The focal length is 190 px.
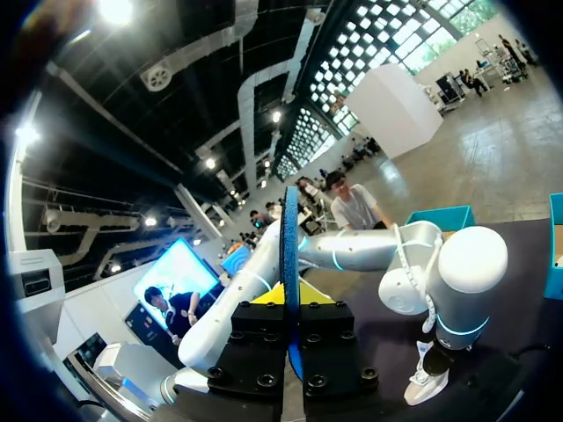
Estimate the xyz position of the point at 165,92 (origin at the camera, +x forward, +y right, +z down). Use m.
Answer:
(2.862, -3.039, -2.931)

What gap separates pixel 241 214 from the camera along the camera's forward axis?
7.19m

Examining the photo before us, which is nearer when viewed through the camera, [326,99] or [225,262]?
[225,262]

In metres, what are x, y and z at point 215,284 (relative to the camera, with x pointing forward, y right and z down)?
(1.779, -0.850, 0.739)

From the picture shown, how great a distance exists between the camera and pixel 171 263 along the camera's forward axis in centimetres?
166.4

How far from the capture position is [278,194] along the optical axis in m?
7.22

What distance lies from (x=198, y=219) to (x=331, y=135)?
6.17m

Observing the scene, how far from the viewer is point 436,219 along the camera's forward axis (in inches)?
28.34

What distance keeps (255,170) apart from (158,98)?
5069 mm

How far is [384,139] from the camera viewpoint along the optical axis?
5.16 meters

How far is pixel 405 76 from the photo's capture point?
3.72 meters

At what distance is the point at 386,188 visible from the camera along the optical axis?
4033 mm

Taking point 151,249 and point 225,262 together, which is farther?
point 151,249

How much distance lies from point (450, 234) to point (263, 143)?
25.238 feet

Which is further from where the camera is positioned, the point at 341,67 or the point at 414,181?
the point at 341,67

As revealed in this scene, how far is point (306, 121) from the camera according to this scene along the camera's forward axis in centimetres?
716.8

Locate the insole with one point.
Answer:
(288,237)

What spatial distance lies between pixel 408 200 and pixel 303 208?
289.9 centimetres

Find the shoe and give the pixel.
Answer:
(427, 380)
